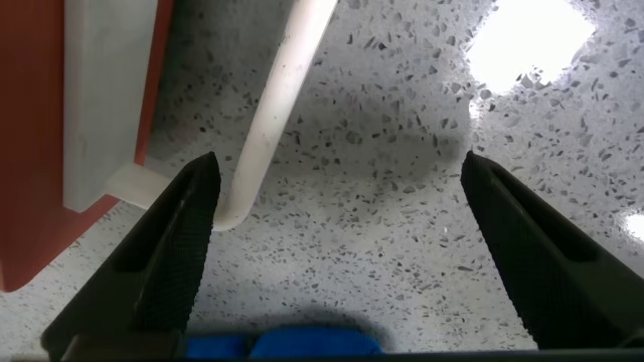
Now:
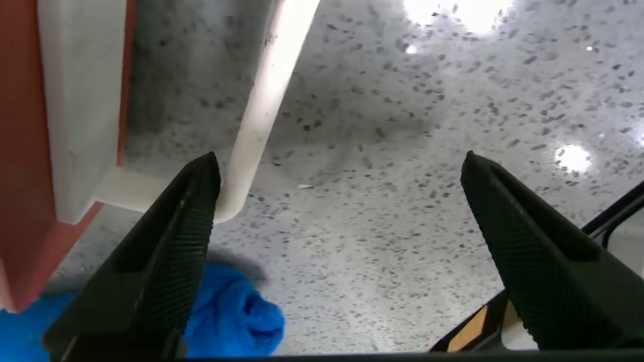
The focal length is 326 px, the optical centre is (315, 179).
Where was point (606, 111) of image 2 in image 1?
out of view
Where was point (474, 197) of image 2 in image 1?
on the gripper
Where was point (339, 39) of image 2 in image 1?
[543, 146]
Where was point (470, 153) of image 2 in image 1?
on the gripper
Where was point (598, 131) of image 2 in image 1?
out of view
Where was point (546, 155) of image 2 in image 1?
out of view
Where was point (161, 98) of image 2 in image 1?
[356, 179]
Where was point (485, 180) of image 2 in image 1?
on the gripper
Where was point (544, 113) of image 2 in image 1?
out of view
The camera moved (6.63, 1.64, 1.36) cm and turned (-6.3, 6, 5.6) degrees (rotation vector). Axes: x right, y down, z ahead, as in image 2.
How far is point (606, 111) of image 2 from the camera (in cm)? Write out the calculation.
Match in image 1: out of view, so can't triangulate
Depth ~ 14.2 cm
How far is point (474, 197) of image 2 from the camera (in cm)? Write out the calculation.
Match in image 1: it moves with the camera, so can't triangulate
Depth ~ 11.4 cm
